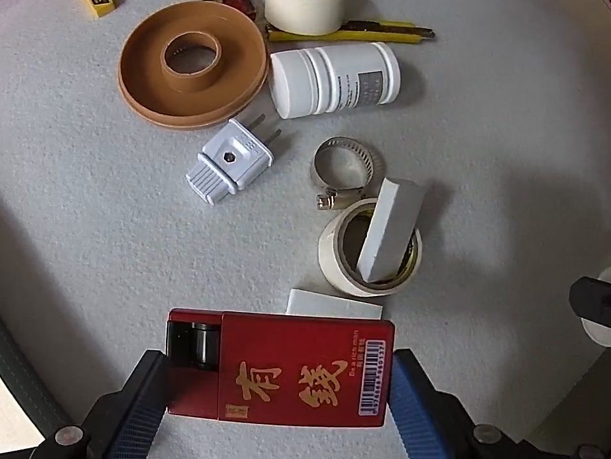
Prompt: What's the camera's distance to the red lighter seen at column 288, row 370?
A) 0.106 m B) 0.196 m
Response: A) 0.106 m

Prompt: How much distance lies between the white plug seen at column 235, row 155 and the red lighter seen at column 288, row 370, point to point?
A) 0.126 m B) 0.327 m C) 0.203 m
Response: A) 0.126 m

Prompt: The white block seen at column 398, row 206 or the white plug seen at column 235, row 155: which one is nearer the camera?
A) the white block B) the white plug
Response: A) the white block

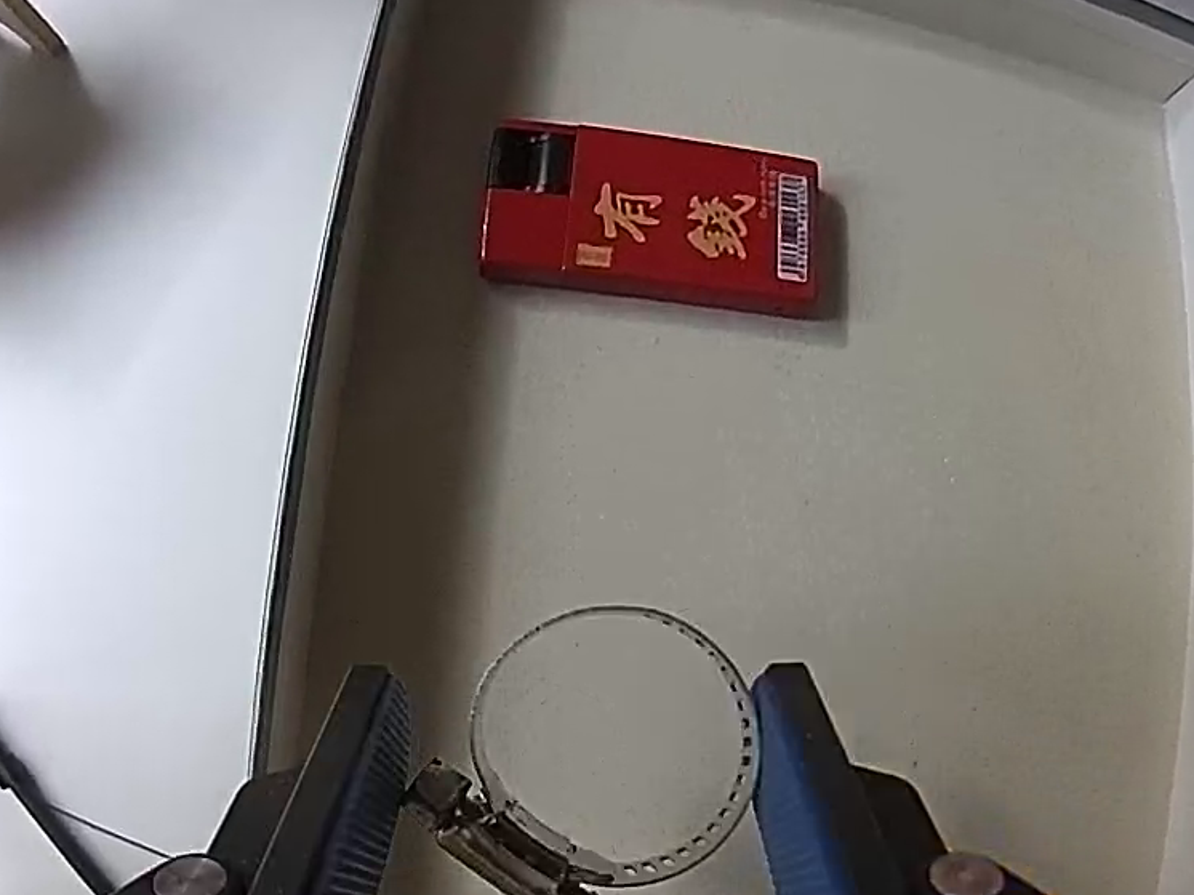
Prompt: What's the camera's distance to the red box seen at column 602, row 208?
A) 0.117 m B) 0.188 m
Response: B) 0.188 m

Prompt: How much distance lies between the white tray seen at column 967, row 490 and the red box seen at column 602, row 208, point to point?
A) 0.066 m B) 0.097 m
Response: B) 0.097 m

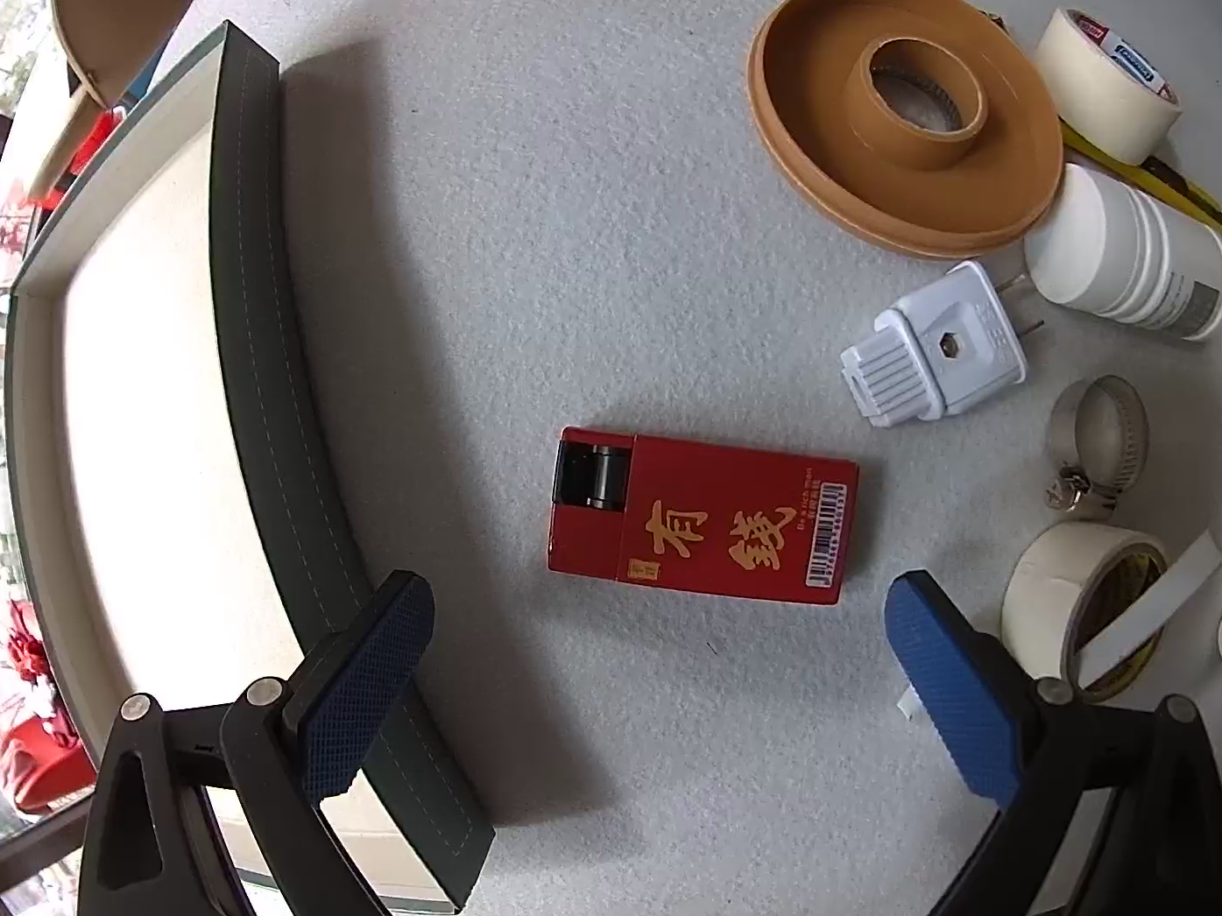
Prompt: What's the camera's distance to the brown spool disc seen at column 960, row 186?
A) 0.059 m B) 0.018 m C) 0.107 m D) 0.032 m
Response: C) 0.107 m

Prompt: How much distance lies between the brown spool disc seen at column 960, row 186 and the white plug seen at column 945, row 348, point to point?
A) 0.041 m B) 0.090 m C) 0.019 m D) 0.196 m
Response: A) 0.041 m

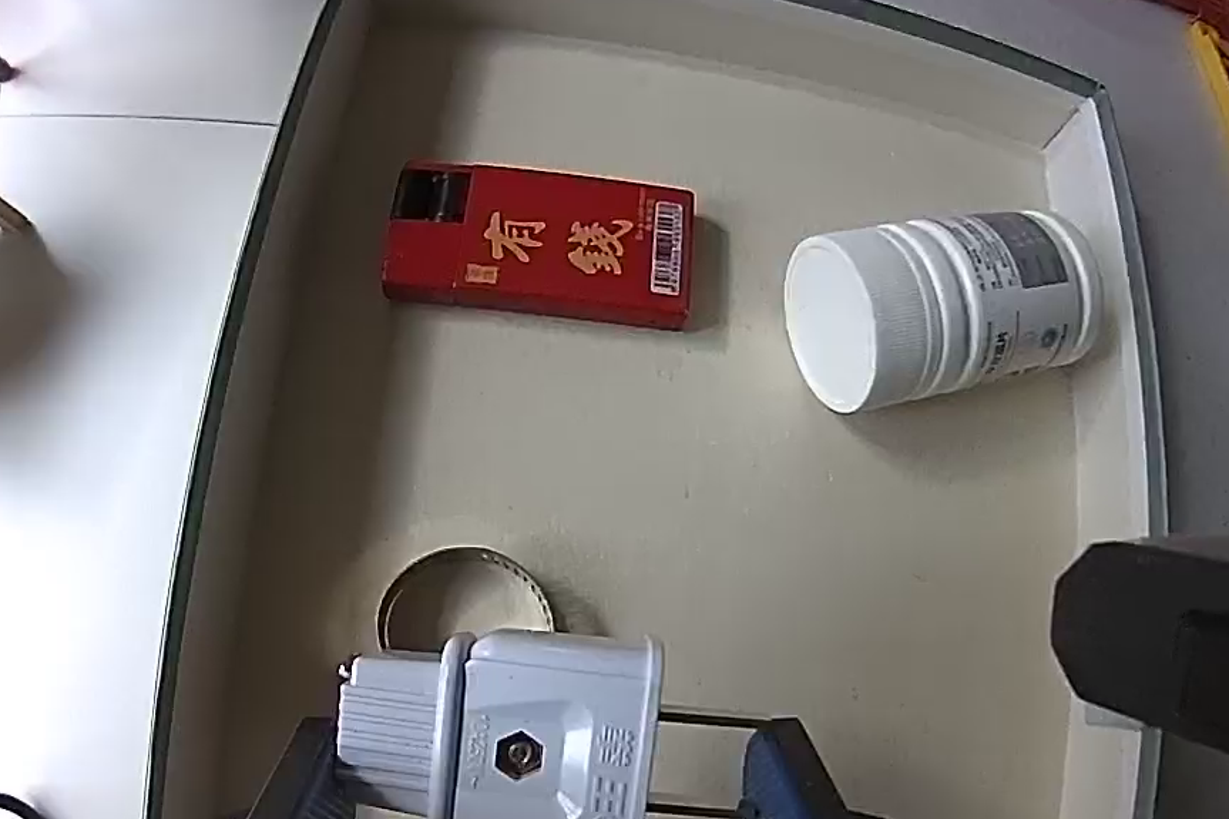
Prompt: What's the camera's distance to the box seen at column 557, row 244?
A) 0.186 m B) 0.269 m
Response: A) 0.186 m

